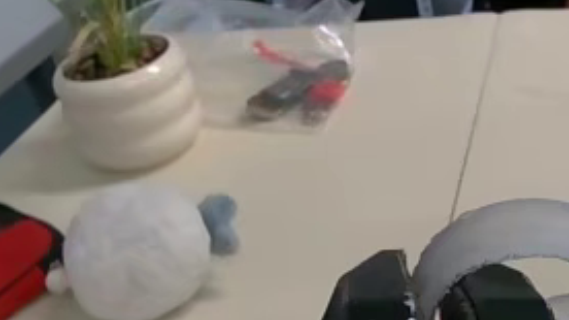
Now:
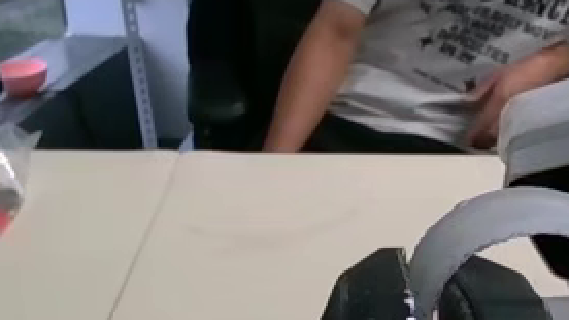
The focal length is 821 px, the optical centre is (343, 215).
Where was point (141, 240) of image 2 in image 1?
[475, 103]
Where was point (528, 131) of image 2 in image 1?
moved
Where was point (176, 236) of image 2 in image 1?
[510, 97]
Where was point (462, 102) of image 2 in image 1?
out of view
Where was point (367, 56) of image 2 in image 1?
out of view
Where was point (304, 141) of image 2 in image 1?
out of view
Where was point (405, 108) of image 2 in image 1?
out of view
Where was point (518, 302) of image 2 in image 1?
on the gripper
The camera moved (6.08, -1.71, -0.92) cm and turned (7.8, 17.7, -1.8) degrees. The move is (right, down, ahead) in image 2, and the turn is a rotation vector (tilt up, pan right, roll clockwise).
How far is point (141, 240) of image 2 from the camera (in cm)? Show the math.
In image 1: (475, 103)
Lens distortion: small
With the camera's turn undone = (475, 103) rotated by (-7.8, -17.7, 1.8) degrees = (221, 217)
Disparity in x = 221 - 141 = 80 px
Pixels from centre = 221 - 343 = -122 px
Depth = (focal length * move right - pixels from centre * move ahead) / disparity = (821 * 6.08 - (-122) * (-0.92)) / 80 = (4991.68 - 112.24) / 80 = 4879.44 / 80 = 61.0 cm
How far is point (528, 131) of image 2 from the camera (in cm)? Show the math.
In image 1: it moved, so can't triangulate
Depth by eye ≈ 18.4 cm
